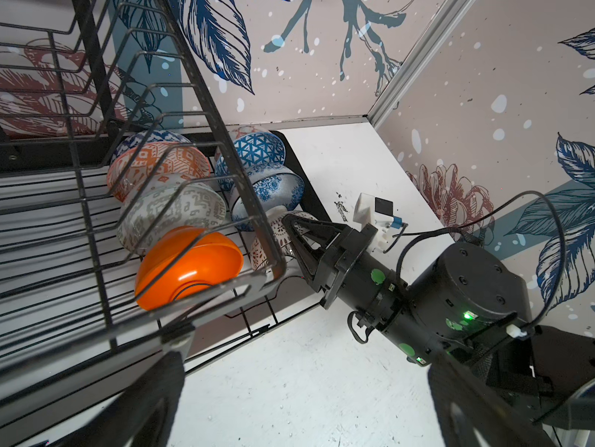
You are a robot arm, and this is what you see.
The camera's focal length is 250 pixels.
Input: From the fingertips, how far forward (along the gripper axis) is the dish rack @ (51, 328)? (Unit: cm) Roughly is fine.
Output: 13 cm ahead.
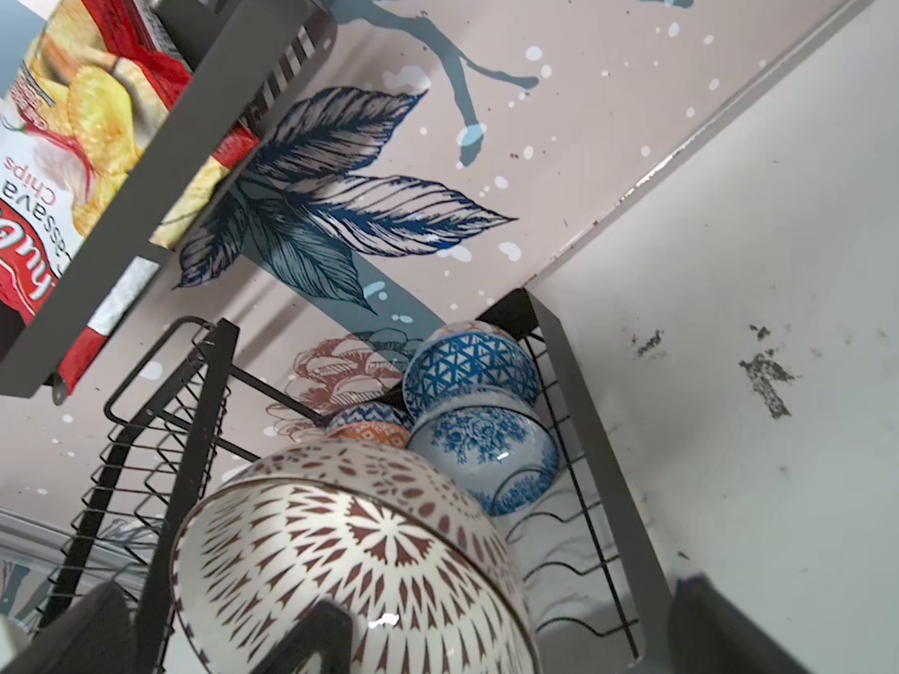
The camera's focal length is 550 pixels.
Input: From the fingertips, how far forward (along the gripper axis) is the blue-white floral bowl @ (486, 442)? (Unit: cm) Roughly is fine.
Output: 30 cm ahead.
